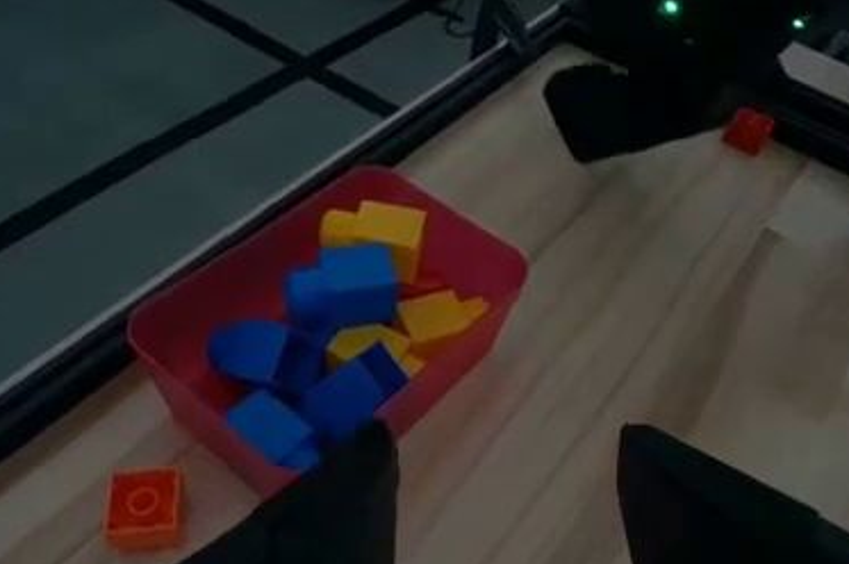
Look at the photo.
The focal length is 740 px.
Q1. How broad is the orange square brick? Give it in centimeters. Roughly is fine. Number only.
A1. 4

